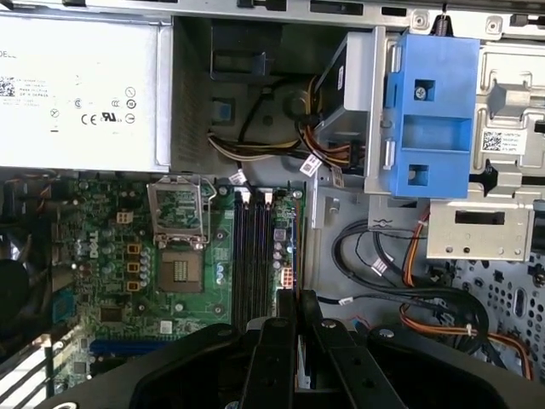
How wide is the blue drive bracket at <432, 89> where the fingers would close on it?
About 1.7 inches across.

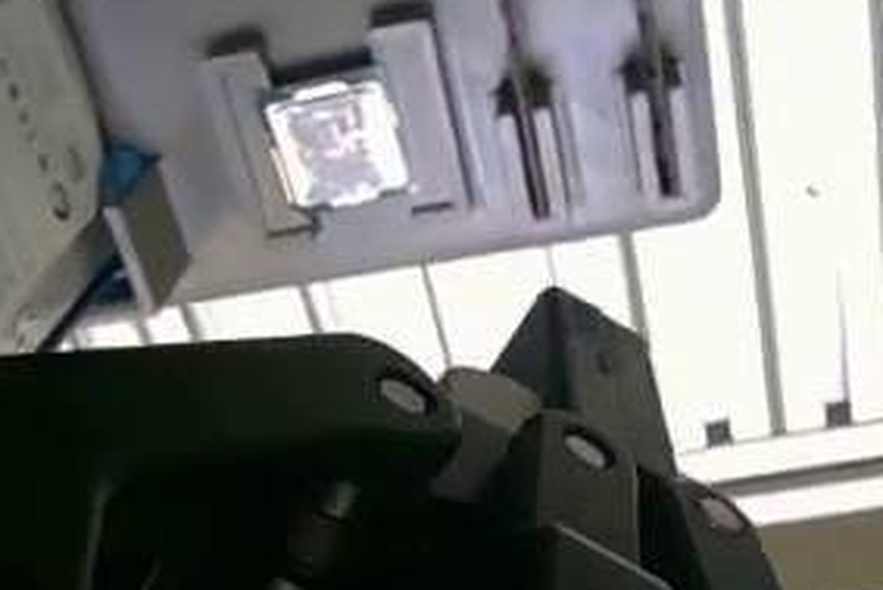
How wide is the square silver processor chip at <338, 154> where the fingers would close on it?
About 1.4 inches across.

